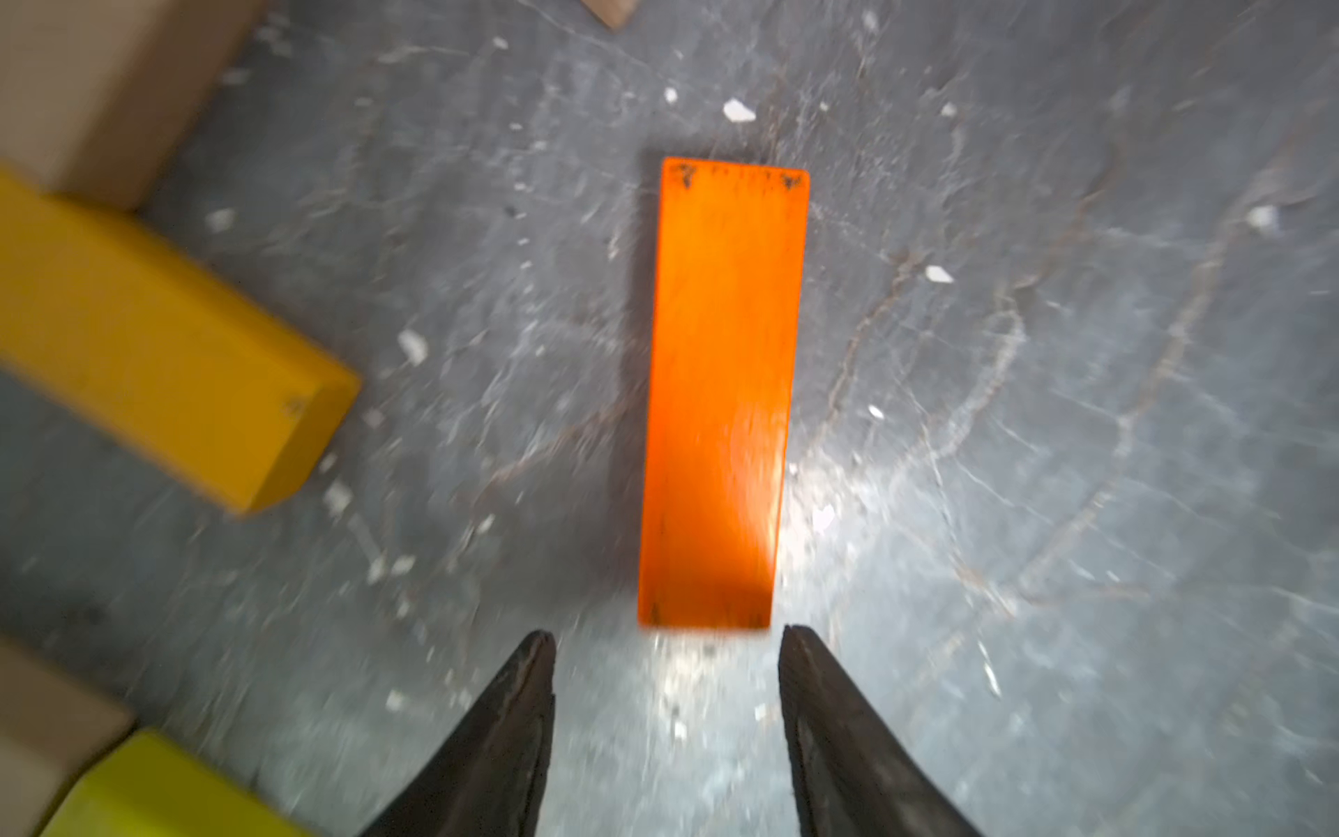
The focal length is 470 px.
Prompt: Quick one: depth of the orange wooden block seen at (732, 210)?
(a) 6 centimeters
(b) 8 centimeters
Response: b

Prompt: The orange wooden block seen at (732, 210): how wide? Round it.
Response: 3 centimeters

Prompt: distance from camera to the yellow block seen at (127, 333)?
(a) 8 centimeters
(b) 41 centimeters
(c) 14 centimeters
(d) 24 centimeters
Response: a

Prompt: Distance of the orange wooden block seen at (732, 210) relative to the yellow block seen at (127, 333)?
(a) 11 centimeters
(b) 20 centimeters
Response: a

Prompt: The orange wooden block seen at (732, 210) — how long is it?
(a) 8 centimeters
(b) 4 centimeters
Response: a

